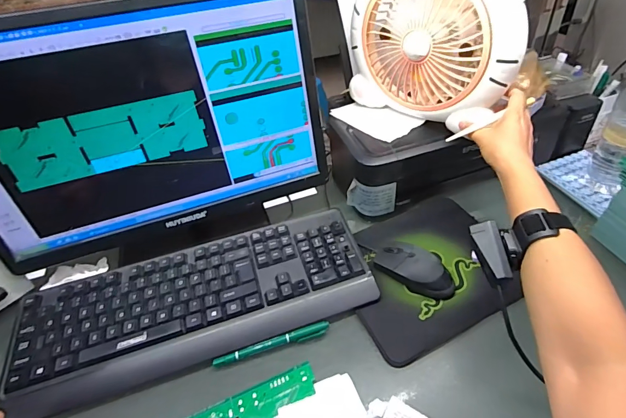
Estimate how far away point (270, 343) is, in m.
0.447
